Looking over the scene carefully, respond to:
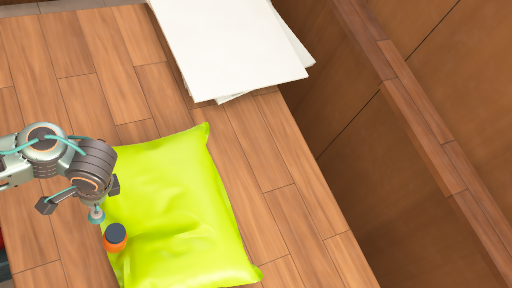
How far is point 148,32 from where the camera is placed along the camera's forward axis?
5.269 feet

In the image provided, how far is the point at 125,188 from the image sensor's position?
1.242 m

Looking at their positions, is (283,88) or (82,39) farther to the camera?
(283,88)

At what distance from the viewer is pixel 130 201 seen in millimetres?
1238

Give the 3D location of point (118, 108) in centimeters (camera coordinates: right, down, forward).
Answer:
(-43.0, -11.1, 143.0)

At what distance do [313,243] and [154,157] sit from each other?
21.51 inches

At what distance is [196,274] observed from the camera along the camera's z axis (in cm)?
116.2

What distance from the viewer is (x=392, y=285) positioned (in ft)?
6.548

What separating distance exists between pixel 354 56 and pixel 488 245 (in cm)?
91.5

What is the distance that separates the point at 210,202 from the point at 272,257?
0.861 feet

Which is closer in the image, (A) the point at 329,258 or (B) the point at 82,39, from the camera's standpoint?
(A) the point at 329,258

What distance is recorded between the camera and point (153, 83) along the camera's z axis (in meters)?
1.511

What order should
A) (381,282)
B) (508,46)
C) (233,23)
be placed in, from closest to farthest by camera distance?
(508,46), (233,23), (381,282)

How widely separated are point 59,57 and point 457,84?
127.1cm

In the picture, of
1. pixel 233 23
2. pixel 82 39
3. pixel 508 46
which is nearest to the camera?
pixel 508 46

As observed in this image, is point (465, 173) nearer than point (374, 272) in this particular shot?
Yes

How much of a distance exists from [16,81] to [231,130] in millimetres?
668

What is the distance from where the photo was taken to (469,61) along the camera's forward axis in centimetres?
140.3

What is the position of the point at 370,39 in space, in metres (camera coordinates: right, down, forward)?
(0.376, -0.343, 1.501)

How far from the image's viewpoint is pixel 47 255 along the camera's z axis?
117.1cm

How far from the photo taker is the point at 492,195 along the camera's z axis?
56.83 inches

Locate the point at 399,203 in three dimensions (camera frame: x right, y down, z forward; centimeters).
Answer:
(57.5, 23.8, 183.2)

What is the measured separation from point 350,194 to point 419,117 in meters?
0.783
